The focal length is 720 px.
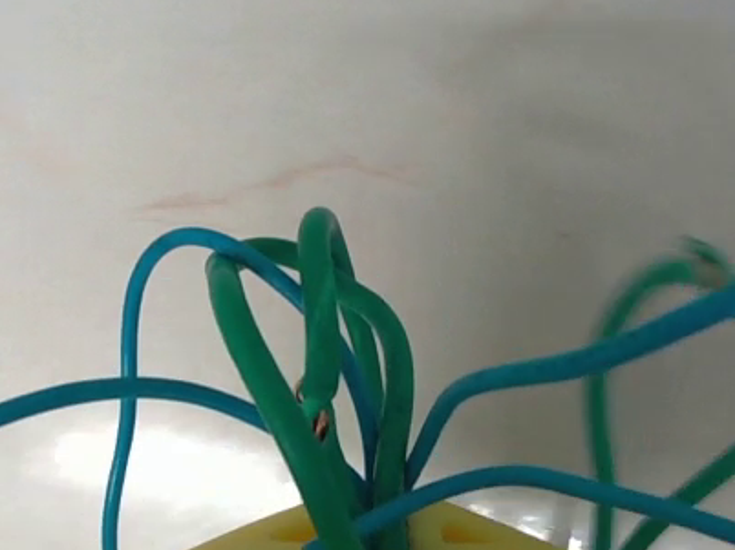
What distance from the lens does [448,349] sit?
11.8 cm

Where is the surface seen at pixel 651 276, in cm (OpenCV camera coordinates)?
(4.4, 0.0, 11.1)

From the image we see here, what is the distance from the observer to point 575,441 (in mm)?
117

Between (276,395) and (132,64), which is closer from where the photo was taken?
(276,395)

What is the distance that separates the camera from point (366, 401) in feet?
0.291

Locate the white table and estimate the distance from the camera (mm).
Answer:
[377,4], 112 mm

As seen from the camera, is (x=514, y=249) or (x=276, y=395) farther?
(x=514, y=249)

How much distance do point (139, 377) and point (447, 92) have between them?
7.3cm

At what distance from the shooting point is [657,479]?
115mm

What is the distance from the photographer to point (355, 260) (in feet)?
0.391

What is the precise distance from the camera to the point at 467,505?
0.122 meters

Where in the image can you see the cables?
(326, 388)

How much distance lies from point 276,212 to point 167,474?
5.3 cm

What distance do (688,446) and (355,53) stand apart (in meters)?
0.082

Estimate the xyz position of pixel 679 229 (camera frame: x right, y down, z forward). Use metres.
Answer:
(0.048, -0.007, 0.109)

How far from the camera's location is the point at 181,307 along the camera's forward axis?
12.6 cm

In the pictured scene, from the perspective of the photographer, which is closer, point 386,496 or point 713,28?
point 386,496

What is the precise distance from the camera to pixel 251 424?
127 mm

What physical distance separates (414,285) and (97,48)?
0.220 feet
